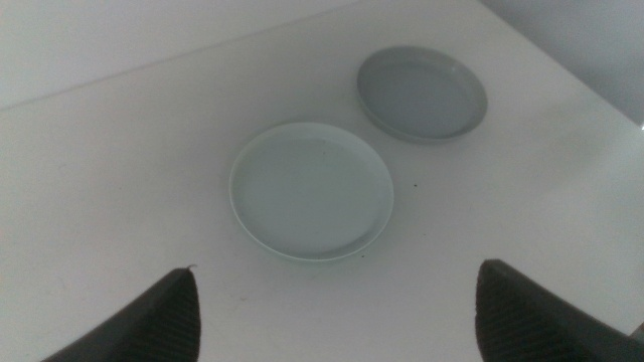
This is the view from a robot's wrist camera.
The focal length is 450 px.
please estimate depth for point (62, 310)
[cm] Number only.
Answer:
42.8
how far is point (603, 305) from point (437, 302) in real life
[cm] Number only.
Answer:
18.1
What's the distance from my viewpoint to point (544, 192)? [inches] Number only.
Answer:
22.4
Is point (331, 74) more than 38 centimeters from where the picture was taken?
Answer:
yes
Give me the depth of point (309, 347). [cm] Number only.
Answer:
43.1
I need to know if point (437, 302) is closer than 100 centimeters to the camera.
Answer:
yes
